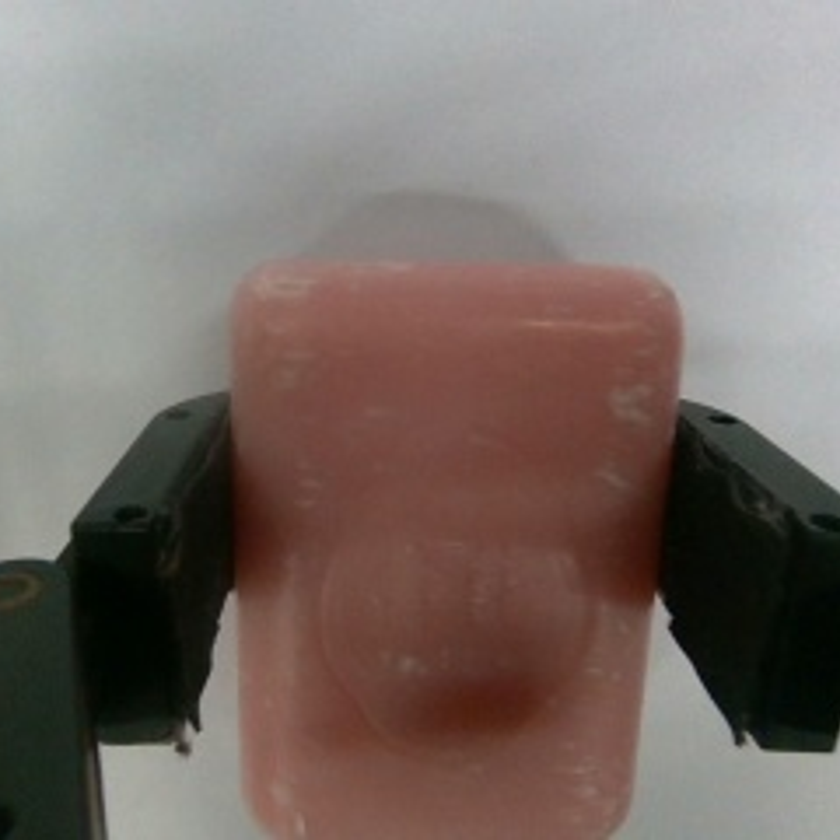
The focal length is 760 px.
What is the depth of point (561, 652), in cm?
8.2
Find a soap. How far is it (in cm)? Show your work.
Pixel: (456, 540)
Opposite edges: (239, 551), (656, 551)
Size in pixels = 656 - 239 = 417 px
True size ≈ 4.6 cm
Depth = focal length * true size / size in pixels = 760 * 4.6 / 417 = 8.4 cm
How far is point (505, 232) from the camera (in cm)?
11.2
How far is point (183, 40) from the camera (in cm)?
10.1
